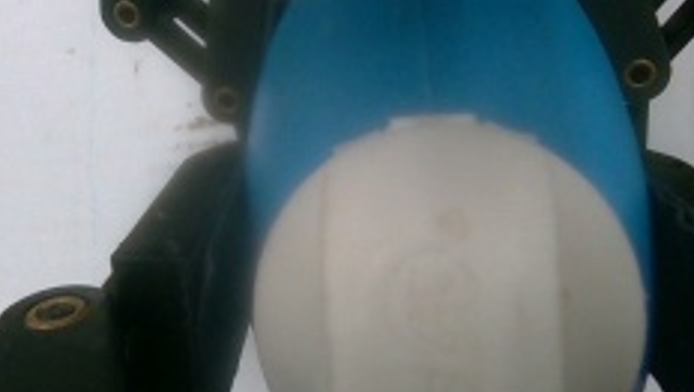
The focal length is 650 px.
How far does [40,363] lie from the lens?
64 mm

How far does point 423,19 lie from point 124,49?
0.308 m

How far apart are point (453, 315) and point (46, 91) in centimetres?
35.5

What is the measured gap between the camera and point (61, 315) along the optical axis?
0.233ft

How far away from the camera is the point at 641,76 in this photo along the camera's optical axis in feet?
0.345

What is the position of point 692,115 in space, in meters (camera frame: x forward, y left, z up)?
(0.288, -0.157, 0.037)

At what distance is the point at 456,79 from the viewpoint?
61 millimetres

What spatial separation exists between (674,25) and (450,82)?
2.52 inches

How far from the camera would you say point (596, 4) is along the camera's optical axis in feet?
0.324

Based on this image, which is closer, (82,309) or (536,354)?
(536,354)

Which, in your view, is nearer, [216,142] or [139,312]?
[139,312]

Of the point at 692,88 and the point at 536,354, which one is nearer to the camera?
the point at 536,354

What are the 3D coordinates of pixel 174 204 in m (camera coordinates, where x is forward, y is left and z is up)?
(0.081, 0.021, -0.001)

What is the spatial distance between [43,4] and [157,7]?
0.922ft

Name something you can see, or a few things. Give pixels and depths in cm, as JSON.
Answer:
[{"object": "white cap", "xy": [450, 333], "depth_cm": 4.4}]

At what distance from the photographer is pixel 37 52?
1.151ft

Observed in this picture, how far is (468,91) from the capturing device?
0.199 feet

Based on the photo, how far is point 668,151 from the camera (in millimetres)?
290
